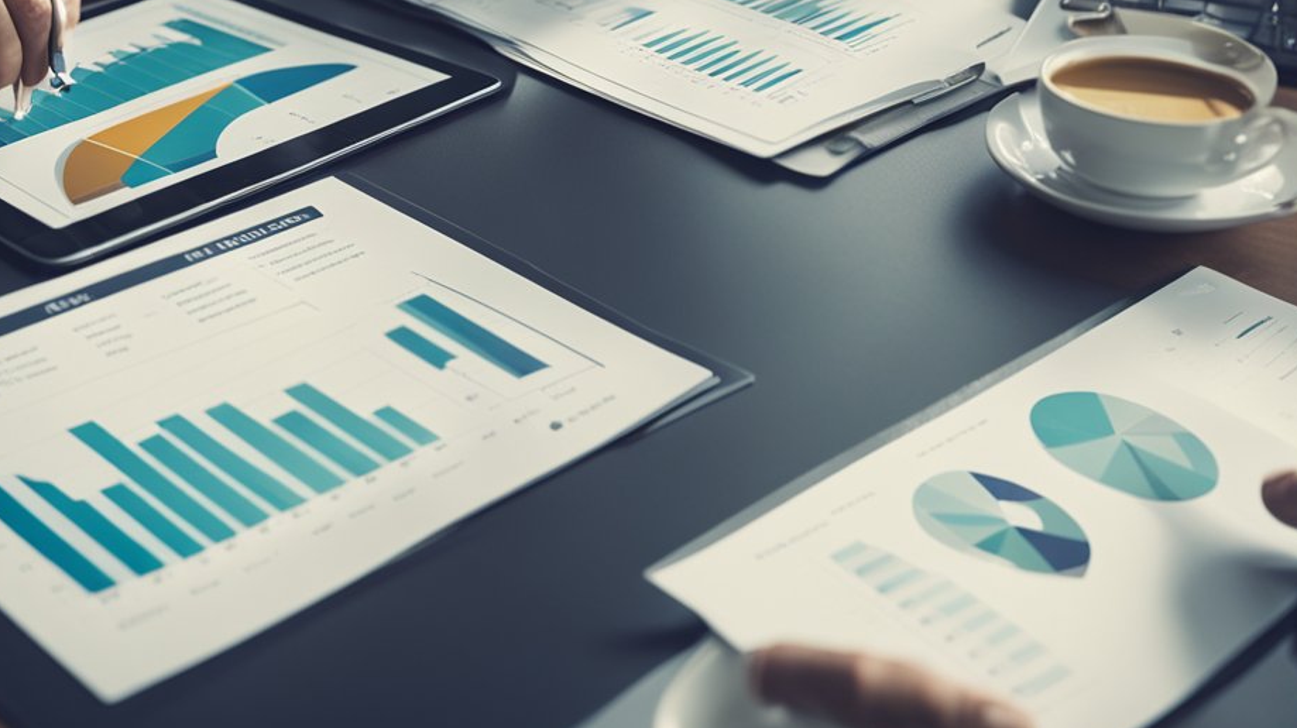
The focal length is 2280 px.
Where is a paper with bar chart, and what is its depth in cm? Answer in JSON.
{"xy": [227, 421], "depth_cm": 84.0}
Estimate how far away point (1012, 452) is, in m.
0.823
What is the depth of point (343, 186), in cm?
97.8
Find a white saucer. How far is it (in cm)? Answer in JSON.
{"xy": [1181, 213], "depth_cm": 93.6}
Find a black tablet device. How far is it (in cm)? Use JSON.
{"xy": [178, 119], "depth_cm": 102.1}
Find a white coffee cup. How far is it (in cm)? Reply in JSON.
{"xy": [1145, 123], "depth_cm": 92.1}
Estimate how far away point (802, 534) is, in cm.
79.1
